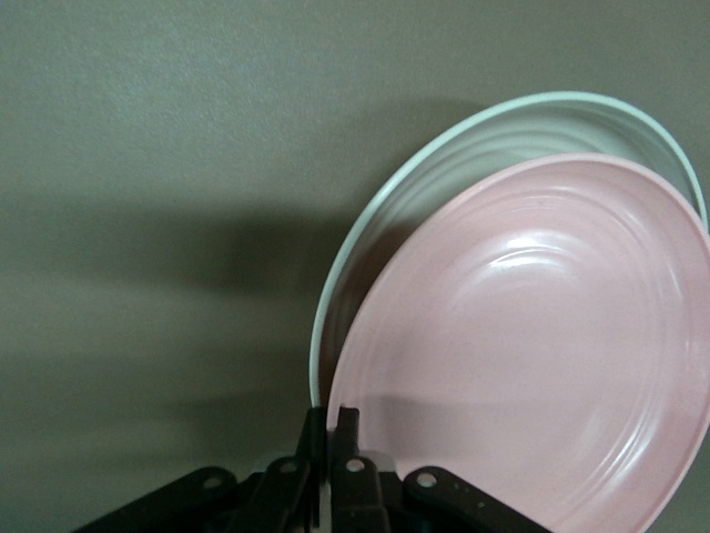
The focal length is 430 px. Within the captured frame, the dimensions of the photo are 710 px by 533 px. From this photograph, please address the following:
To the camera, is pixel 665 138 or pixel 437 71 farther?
pixel 665 138

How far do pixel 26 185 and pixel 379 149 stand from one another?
5.07 inches

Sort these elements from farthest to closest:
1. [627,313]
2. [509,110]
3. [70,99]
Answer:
[627,313] > [509,110] > [70,99]

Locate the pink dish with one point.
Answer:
(534, 356)

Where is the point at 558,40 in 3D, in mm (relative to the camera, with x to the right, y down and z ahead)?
(87, -100, 185)

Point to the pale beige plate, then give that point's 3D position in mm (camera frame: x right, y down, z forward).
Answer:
(445, 190), at (34, -32, 170)

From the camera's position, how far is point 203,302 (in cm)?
17.2

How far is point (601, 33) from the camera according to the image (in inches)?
7.45

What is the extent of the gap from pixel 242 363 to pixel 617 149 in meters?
0.192

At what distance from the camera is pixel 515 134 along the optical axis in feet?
0.573

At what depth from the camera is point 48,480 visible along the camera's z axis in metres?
0.173

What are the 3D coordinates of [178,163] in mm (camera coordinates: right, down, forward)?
(-67, -40, 158)

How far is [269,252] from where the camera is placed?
0.174m

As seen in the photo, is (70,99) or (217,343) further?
(217,343)

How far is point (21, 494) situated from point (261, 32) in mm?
203

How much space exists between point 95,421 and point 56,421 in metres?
0.014

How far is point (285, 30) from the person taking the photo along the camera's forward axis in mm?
157

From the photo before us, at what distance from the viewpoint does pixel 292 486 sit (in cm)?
10.8

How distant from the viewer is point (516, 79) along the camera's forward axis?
0.604 ft
